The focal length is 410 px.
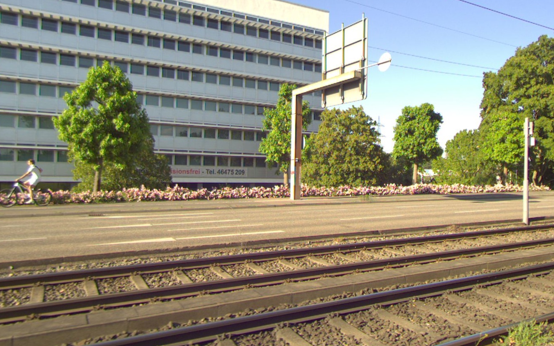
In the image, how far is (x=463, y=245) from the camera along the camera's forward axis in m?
8.37

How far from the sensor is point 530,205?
1865 centimetres

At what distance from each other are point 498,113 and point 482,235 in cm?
3071

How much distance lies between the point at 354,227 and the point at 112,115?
14.1m

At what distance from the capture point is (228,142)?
5463 cm

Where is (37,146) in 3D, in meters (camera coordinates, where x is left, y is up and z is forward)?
(25.54, 2.69, 45.32)

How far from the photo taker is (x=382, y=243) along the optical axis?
928 cm

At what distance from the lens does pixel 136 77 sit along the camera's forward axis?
49396 mm

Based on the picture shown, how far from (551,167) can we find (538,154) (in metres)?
2.02

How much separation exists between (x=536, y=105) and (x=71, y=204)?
1570 inches

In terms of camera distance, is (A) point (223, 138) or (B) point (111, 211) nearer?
(B) point (111, 211)

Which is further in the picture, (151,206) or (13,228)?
(151,206)

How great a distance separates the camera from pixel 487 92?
4343 cm

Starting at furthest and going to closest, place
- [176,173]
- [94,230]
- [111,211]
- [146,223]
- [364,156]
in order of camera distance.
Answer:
[176,173] → [364,156] → [111,211] → [146,223] → [94,230]

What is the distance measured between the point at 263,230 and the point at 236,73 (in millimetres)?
46415

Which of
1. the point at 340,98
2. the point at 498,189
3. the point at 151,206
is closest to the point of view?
the point at 151,206

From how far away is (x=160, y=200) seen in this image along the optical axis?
19.5 metres

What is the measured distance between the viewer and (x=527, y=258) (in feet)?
26.0

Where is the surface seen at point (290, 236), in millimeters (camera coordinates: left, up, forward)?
(-321, -1413, 9601)

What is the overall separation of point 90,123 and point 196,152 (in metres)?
33.0

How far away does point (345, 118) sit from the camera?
44376 mm

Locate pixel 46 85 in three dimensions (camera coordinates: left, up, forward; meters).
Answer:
(24.82, 9.06, 45.51)

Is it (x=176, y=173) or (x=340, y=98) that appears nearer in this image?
(x=340, y=98)
